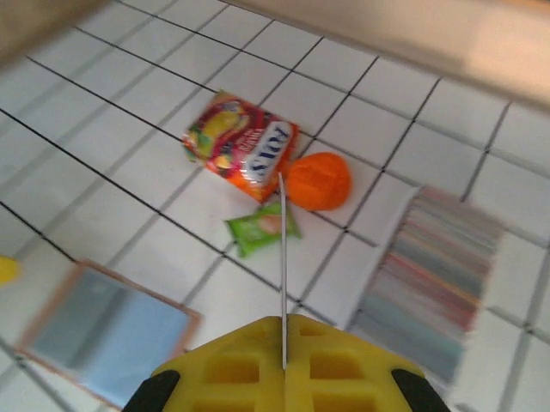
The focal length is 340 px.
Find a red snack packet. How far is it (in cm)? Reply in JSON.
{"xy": [241, 146], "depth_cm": 39.9}
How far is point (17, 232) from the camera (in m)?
0.41
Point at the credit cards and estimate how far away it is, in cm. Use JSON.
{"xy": [438, 275], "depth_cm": 29.9}
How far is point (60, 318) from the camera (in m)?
0.34
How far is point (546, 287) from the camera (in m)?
0.34
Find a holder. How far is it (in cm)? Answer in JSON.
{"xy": [112, 330], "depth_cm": 33.4}
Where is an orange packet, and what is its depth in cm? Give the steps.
Pixel: (318, 180)
Endpoints: (318, 153), (318, 210)
Apparent span = 210 - 153 = 57 px
Physical span ≈ 6.4 cm
Depth = focal length × physical span / apparent span = 340 × 6.4 / 57 = 38.2 cm
